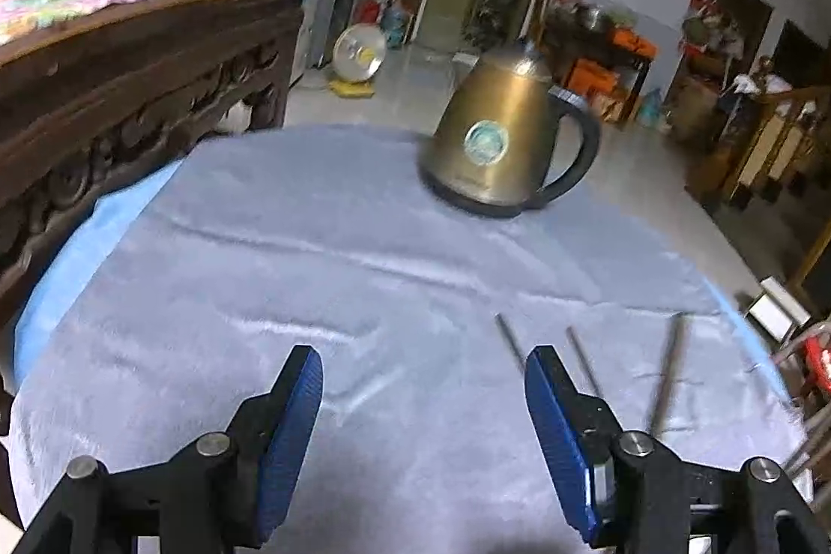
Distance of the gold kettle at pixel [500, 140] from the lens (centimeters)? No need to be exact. I'd say 56 cm.
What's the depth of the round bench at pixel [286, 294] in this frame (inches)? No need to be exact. Depth: 16 in.
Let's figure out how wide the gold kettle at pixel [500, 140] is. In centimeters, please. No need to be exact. 21 cm
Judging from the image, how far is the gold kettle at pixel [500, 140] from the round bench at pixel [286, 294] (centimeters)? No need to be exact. Estimated: 32 cm.
